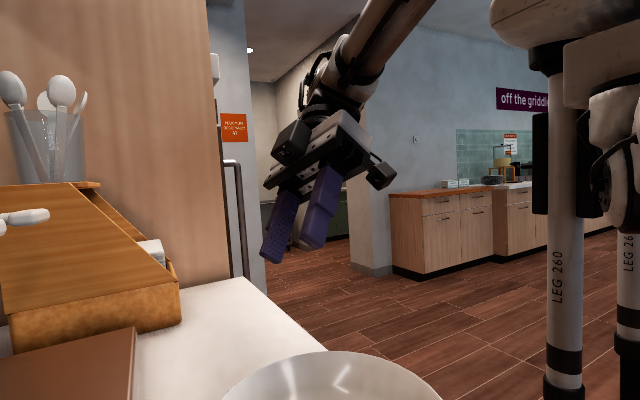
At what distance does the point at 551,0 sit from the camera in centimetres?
40.9

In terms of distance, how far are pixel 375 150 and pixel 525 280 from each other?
6.400 feet

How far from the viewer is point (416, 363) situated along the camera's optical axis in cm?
190.7

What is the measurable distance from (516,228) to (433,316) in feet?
6.214

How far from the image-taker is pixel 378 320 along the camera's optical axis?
2.495 meters

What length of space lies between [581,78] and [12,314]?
2.494ft

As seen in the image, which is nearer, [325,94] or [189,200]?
[325,94]

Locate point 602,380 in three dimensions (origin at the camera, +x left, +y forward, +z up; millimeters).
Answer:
(-1451, 1655, -927)

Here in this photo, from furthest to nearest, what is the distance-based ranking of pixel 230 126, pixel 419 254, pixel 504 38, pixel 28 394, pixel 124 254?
pixel 419 254 → pixel 230 126 → pixel 504 38 → pixel 124 254 → pixel 28 394

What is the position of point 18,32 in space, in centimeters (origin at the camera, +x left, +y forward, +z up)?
(51.1, 54.6, 28.4)

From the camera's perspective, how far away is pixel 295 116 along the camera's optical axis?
4.871 metres

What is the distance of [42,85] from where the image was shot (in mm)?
563

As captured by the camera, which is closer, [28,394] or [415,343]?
[28,394]

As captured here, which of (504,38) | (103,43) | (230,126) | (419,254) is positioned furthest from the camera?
(419,254)

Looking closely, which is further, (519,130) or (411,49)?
(519,130)

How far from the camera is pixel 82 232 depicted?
1.430ft

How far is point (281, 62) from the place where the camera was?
180.17 inches

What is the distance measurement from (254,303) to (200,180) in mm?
294

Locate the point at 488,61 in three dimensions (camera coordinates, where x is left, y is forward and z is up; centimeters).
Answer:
(-226.6, 433.2, 186.3)

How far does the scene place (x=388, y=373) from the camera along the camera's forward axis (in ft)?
0.832

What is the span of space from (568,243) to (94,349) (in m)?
0.681

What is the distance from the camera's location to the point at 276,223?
303 mm

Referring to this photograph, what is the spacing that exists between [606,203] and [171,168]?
69.6cm
